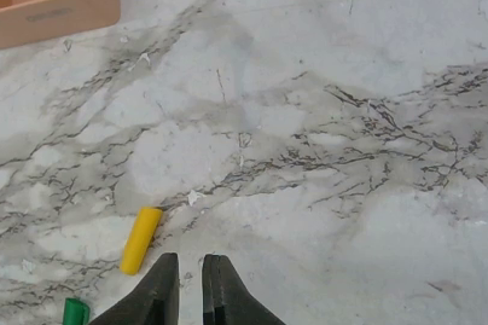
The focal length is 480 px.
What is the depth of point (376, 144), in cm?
24.0
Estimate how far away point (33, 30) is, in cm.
29.6
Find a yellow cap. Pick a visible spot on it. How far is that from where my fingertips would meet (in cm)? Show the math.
Where the fingertips would meet: at (191, 262), depth ≈ 14.9 cm
Yellow cap: at (147, 219), depth ≈ 26.8 cm
Ahead = object depth − fingertip depth = 26.8 − 14.9 = 11.9 cm
Right of the fingertips ≈ -3.0 cm
Down from the fingertips ≈ -1.0 cm
Straight-line distance = √(ahead² + right² + down²) = √(11.9² + (-3.0)² + (-1.0)²) = 12.3 cm
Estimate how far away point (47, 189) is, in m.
0.304
